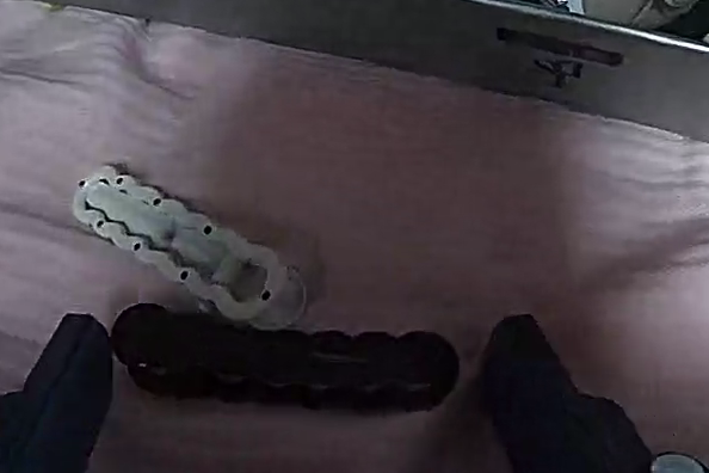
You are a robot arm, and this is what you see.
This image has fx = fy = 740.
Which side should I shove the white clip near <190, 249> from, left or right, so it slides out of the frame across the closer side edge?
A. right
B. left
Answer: A. right
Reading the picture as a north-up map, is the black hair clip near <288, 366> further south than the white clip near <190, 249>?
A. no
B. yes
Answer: B. yes
